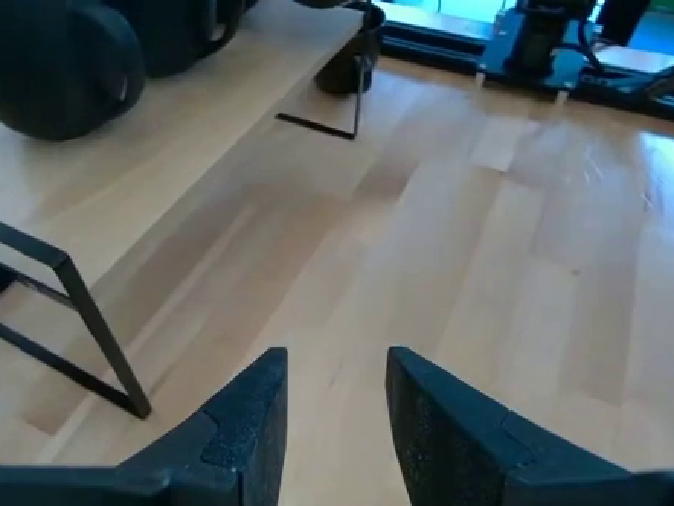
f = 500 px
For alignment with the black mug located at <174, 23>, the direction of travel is left.
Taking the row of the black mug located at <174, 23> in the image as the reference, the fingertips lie below it.
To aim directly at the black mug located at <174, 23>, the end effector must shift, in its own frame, up.
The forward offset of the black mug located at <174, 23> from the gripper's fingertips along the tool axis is 12.3 in.
